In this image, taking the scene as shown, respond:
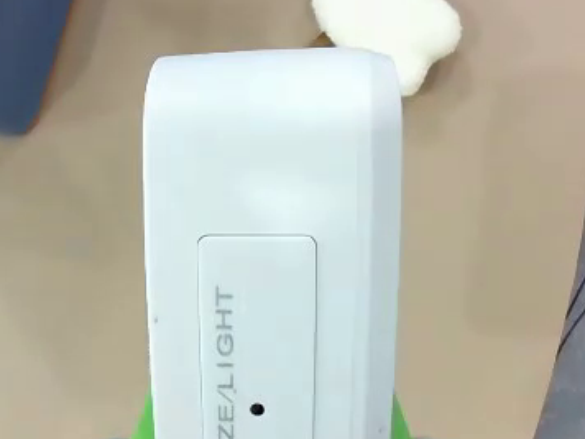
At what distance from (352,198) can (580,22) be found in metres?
0.315

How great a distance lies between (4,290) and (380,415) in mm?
408

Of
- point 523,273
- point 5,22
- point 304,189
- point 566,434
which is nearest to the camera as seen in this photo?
point 304,189

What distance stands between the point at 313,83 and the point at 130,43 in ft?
1.211

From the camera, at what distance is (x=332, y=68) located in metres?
0.102

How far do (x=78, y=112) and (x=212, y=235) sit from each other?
37.5 centimetres

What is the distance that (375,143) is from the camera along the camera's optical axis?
0.102 meters

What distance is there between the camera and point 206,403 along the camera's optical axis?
104 millimetres

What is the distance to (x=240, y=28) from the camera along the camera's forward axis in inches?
15.87

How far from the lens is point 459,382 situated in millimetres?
324

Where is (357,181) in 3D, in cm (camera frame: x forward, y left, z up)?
(10.1, -1.1, 0.6)

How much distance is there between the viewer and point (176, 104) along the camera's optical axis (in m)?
0.101

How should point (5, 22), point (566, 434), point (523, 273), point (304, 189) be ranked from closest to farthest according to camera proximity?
point (304, 189) < point (523, 273) < point (5, 22) < point (566, 434)

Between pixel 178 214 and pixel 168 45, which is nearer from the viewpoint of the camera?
pixel 178 214

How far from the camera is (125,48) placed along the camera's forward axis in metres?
0.430

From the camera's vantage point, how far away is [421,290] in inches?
13.38

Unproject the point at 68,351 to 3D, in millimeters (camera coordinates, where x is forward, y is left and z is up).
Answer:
(404, 162, -94)

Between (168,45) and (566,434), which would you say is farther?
(566,434)

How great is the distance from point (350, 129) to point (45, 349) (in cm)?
38.2

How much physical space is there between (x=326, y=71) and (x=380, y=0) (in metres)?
0.263

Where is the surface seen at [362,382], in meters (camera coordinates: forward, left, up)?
(0.103, -0.013, -0.029)

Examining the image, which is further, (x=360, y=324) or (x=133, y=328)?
(x=133, y=328)

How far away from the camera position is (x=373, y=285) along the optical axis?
10.3cm
